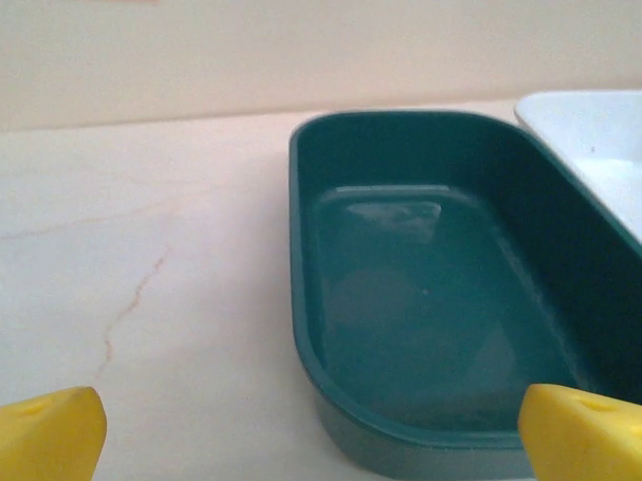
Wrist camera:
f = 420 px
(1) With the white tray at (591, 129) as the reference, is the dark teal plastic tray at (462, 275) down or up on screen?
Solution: down
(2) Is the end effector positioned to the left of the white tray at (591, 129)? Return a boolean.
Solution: true
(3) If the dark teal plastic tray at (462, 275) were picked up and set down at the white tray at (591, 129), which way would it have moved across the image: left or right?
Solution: right
